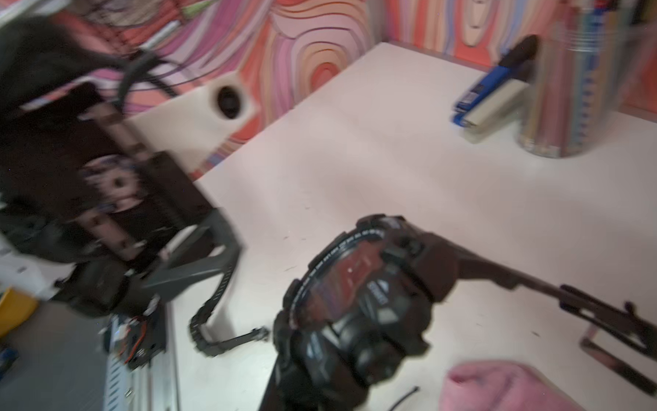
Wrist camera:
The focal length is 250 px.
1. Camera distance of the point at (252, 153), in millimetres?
around 605 mm
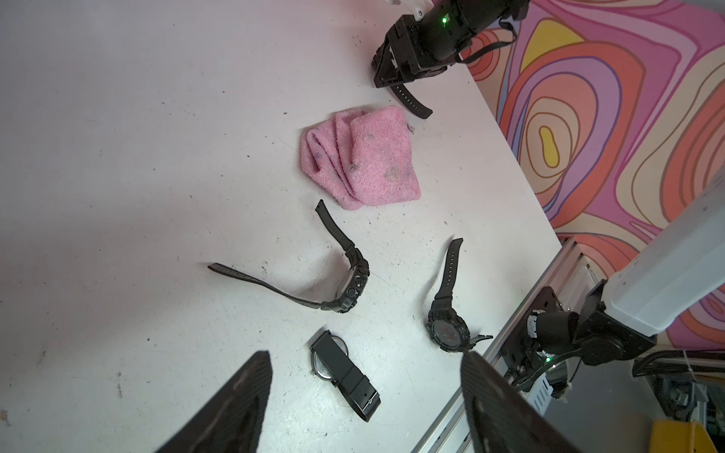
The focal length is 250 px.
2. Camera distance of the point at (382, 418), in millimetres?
around 276 mm
